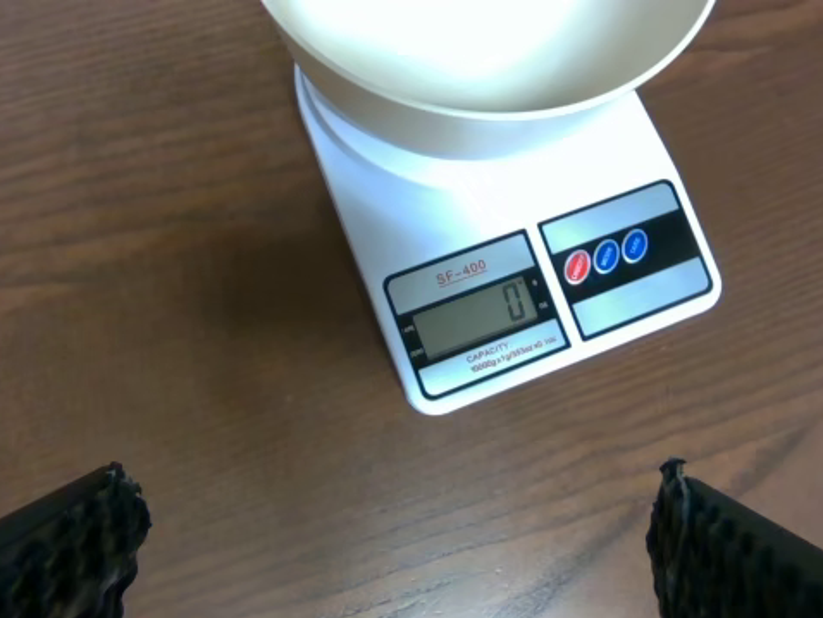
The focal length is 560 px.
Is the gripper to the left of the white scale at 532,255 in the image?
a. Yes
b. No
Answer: a
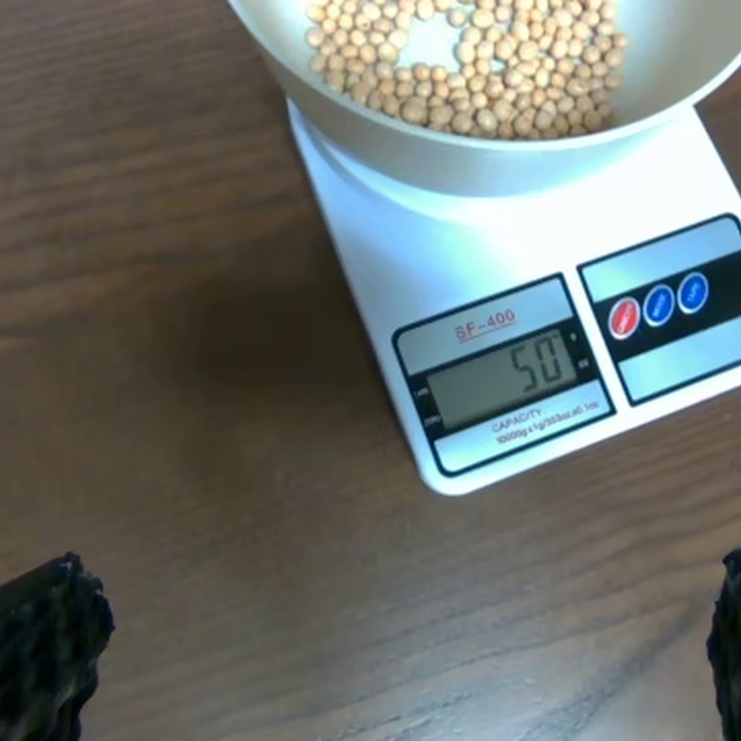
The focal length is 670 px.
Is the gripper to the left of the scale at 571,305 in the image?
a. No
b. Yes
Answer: b
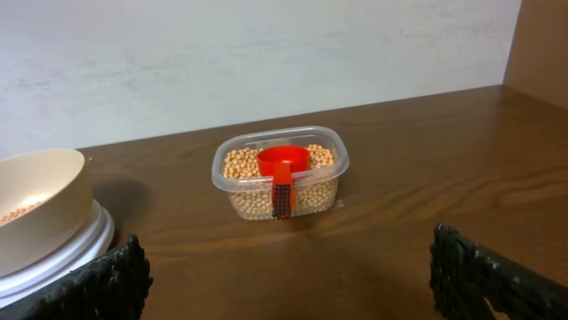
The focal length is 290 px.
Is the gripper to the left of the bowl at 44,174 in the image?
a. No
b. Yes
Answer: a
